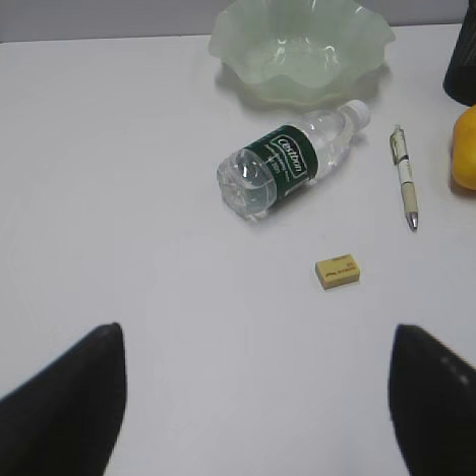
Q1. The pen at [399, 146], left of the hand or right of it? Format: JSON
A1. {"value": "right"}

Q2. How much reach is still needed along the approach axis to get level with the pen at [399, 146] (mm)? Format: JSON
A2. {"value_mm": 413}

